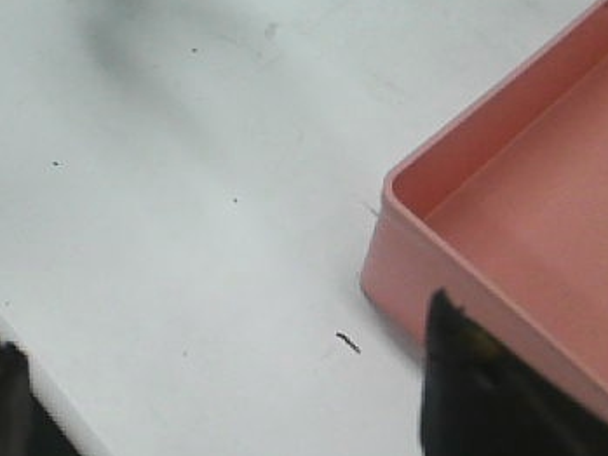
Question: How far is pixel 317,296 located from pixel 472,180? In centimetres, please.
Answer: 12.1 cm

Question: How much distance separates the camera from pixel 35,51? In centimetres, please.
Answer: 51.8 cm

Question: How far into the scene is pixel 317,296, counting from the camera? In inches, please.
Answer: 18.6 in

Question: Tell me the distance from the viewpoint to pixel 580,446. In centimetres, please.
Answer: 8.5 cm

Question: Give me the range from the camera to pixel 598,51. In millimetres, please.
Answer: 546 mm

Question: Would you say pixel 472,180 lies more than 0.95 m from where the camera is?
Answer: no

